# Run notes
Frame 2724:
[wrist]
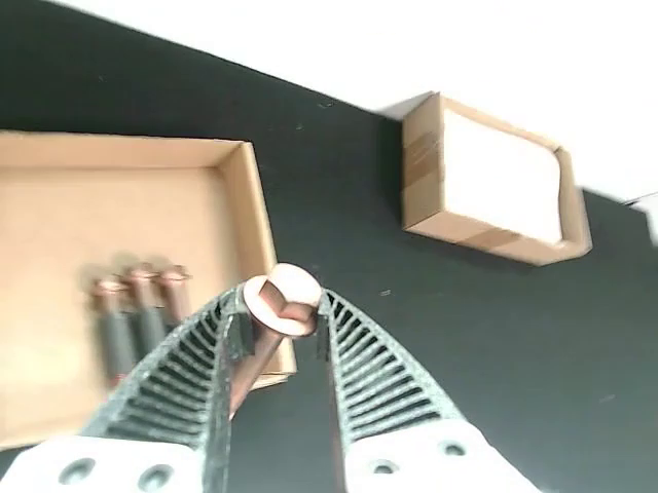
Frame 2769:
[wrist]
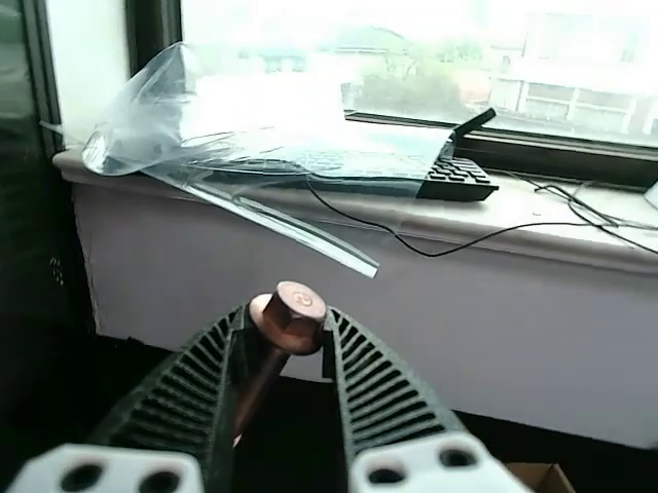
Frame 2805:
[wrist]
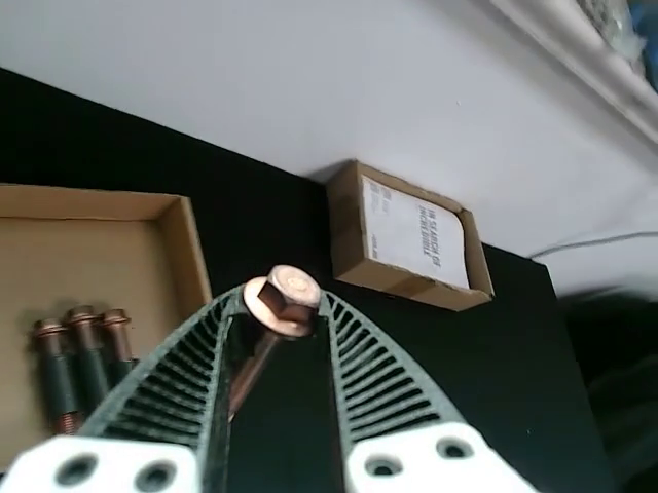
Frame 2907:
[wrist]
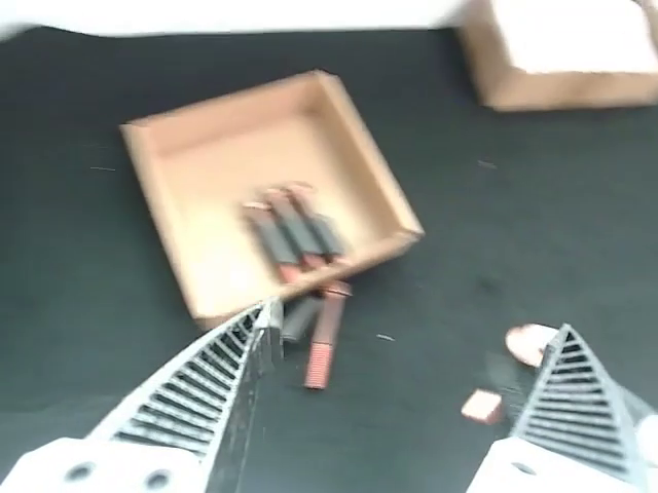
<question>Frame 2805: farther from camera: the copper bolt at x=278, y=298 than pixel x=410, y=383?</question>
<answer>Yes</answer>
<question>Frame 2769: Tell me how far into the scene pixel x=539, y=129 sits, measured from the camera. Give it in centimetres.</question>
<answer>Its depth is about 78.0 cm.</answer>
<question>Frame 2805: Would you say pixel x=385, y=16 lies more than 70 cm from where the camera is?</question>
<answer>No</answer>
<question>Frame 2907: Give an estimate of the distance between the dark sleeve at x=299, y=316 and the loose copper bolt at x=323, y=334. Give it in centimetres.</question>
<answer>Just about 2.0 cm.</answer>
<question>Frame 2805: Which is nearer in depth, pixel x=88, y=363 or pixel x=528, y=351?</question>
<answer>It looks like pixel x=88, y=363 is nearer.</answer>
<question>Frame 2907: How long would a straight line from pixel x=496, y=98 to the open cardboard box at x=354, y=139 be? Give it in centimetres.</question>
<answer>It comes to 14.5 cm.</answer>
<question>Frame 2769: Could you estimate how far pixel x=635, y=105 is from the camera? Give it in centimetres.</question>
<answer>Pixel x=635, y=105 sits about 74.2 cm away.</answer>
